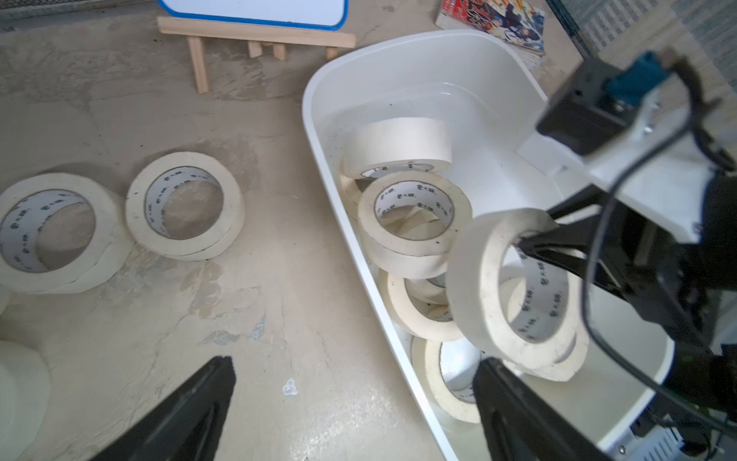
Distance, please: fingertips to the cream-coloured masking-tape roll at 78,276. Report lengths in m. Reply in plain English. The cream-coloured masking-tape roll at 78,276 is 0.308 m away.
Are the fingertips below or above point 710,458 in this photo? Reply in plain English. The fingertips appear above point 710,458 in the photo.
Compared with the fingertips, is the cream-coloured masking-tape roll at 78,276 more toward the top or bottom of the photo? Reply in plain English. The cream-coloured masking-tape roll at 78,276 is closer to the top edge than the fingertips.
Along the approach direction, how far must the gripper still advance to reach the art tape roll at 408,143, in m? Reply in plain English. About 0.177 m.
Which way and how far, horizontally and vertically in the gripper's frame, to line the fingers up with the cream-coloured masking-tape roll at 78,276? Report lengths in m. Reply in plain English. The gripper should go 0.268 m left and 0.066 m down.
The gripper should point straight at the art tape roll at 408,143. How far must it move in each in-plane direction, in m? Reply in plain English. 0.046 m right and 0.044 m up, roughly.
